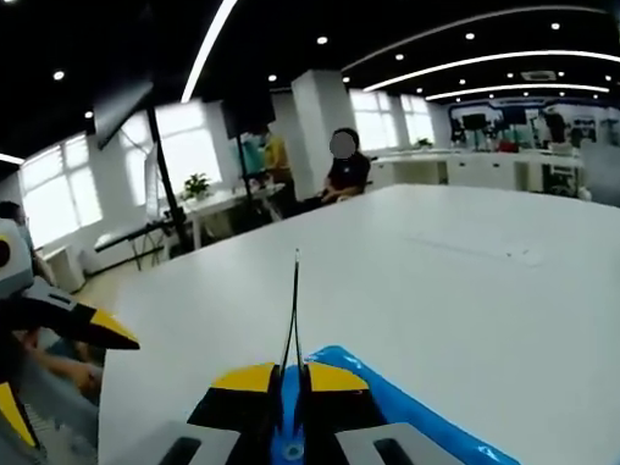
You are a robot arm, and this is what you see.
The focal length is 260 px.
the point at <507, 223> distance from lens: 45.6 cm
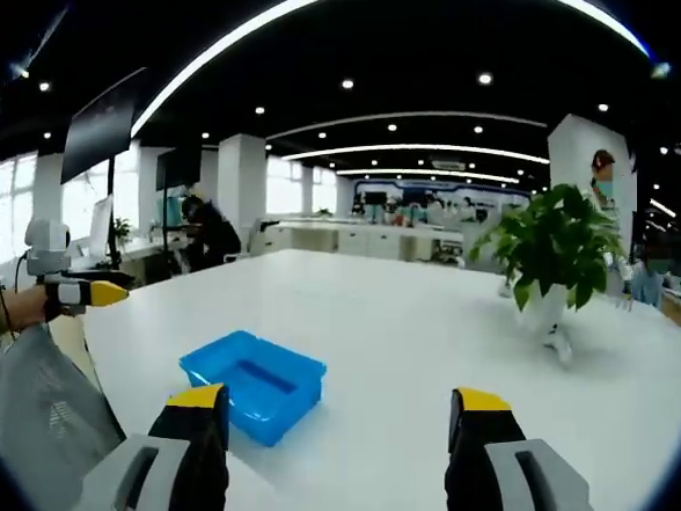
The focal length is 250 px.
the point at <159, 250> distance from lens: 167.2 cm
